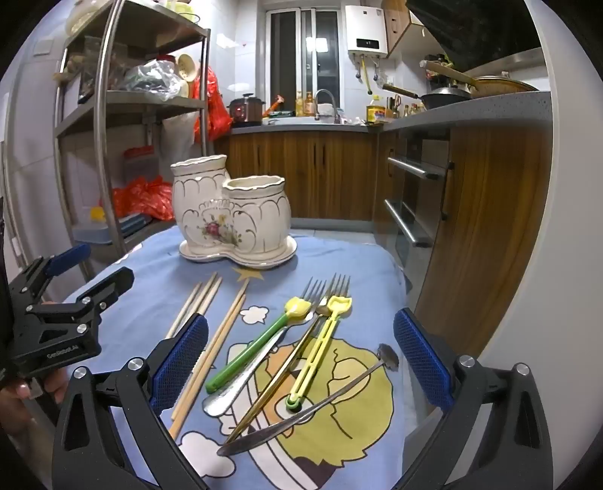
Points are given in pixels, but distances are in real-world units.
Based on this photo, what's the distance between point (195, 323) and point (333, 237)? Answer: They're about 1556 millimetres apart.
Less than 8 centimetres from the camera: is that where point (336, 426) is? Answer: No
